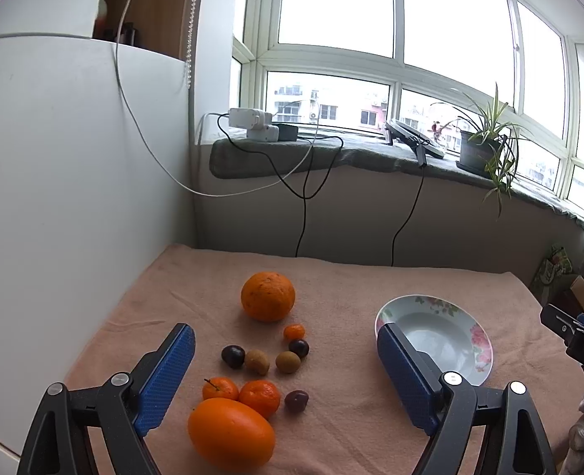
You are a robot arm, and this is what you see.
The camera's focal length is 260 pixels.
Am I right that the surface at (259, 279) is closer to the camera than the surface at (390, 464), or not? No
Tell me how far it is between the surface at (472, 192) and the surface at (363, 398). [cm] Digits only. 58.0
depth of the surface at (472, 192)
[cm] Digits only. 53.9
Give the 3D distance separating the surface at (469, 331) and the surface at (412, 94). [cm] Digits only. 128.0
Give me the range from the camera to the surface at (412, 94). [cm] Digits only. 111.0
